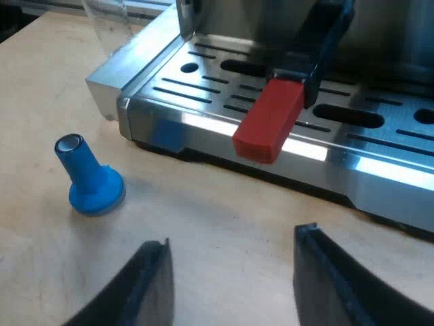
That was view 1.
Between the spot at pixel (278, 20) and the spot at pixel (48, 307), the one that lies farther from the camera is the spot at pixel (278, 20).
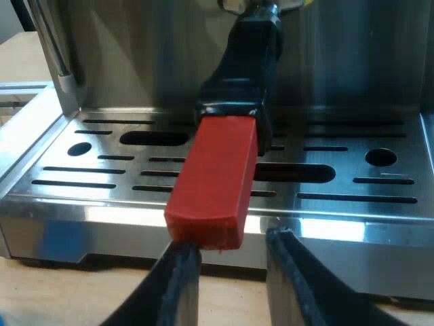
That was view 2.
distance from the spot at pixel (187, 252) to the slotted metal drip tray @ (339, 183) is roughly 17 centimeters
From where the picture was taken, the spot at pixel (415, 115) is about 30 centimeters away.
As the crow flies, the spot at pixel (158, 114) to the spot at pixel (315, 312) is 30 centimeters.
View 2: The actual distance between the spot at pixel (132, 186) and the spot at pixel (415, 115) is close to 21 centimeters.
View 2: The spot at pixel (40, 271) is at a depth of 31 centimeters.
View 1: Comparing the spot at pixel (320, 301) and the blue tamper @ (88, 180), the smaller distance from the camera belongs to the spot at pixel (320, 301).
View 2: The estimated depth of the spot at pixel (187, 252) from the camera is 10 centimeters.
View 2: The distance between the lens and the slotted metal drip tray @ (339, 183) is 25 centimeters.
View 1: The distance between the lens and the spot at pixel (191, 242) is 34 centimeters.
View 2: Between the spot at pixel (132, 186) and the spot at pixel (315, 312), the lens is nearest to the spot at pixel (315, 312).
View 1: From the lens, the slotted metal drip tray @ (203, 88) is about 39 centimeters away.
